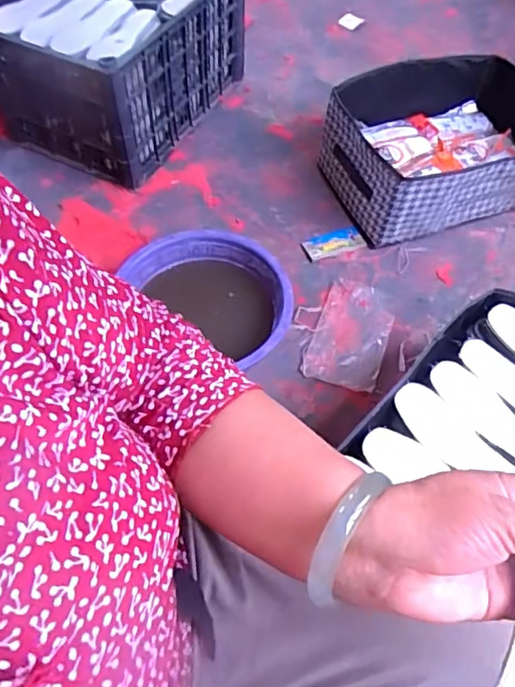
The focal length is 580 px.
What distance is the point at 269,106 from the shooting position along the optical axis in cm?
141.1

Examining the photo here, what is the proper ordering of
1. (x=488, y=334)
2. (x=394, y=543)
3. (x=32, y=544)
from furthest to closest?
1. (x=488, y=334)
2. (x=394, y=543)
3. (x=32, y=544)

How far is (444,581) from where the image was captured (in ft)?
0.956

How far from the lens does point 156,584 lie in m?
0.301

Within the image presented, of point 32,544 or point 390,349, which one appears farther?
point 390,349

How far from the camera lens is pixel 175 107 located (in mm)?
1291

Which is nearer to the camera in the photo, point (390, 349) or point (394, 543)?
point (394, 543)

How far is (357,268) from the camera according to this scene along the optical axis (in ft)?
3.716

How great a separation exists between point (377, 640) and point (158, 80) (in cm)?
113.1

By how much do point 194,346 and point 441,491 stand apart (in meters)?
0.176

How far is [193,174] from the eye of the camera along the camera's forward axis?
4.186ft

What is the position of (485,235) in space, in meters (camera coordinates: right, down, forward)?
(0.483, -0.229, 1.199)

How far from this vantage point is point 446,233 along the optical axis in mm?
1168

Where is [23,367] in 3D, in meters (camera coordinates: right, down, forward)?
(-0.102, 0.010, 0.255)

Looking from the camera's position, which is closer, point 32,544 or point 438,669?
point 32,544

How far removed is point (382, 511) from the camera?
11.44 inches

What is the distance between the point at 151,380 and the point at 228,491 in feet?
0.279

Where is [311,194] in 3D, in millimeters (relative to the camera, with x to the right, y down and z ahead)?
(118, -323, 1238)

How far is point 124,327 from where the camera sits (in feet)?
1.098

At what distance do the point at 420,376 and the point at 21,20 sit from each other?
1.041 meters

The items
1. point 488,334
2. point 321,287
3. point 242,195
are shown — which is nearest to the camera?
point 488,334

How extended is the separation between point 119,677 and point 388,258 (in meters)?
0.983

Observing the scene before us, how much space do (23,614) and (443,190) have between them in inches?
38.23
